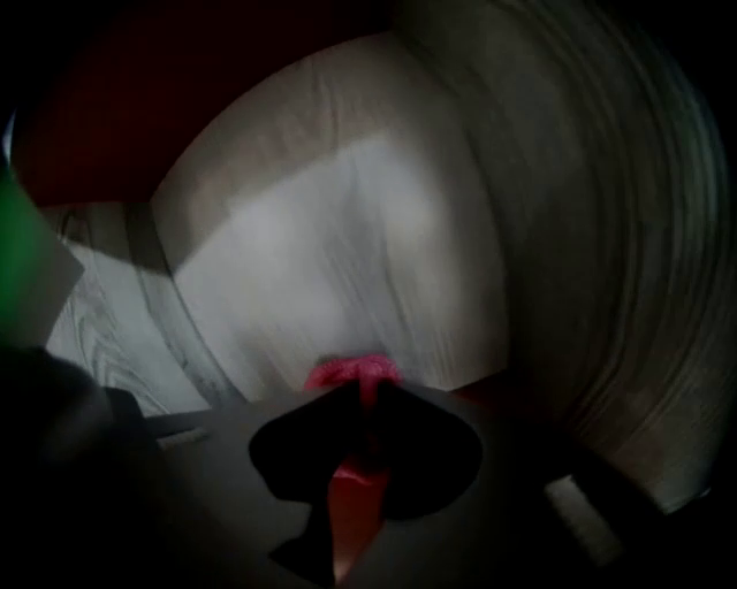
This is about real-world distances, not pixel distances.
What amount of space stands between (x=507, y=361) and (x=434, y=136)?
16.5 centimetres

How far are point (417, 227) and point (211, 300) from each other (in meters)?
0.159

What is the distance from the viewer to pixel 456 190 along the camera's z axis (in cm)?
8.1

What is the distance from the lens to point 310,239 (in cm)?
9.4

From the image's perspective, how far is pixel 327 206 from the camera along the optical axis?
8.8 cm

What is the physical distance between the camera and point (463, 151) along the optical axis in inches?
2.84

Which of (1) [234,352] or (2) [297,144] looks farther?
(1) [234,352]

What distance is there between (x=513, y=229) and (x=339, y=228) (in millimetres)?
94

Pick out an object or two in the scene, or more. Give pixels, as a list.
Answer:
- red cloth [352, 372]

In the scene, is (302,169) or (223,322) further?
(223,322)

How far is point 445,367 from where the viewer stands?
4.70 inches

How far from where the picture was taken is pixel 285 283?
0.103 meters

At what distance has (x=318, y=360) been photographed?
121 millimetres

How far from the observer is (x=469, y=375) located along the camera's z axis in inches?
4.77

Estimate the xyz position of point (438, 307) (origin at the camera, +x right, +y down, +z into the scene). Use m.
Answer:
(0.043, 0.009, 0.104)

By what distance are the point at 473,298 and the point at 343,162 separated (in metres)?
0.110

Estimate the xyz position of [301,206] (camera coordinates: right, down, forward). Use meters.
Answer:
(-0.038, -0.049, 0.088)
